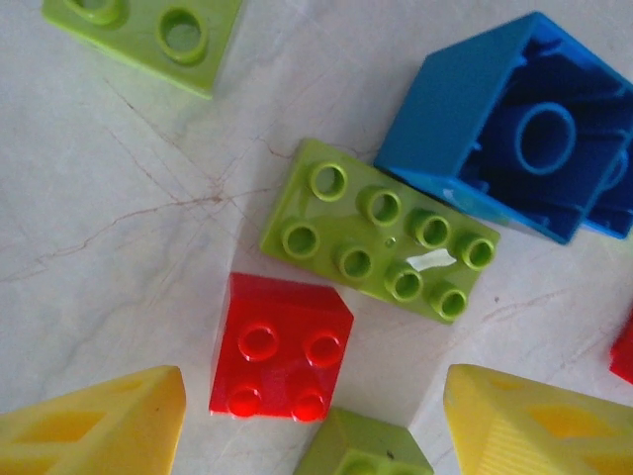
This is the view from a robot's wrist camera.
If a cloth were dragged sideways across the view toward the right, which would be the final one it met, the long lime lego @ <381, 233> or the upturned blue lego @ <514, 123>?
the upturned blue lego
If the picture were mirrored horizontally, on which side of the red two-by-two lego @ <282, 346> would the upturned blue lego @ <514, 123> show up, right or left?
left
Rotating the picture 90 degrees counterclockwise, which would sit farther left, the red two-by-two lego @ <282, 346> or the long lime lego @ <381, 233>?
the long lime lego
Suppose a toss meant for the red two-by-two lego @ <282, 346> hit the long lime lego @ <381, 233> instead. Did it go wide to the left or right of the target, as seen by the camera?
right
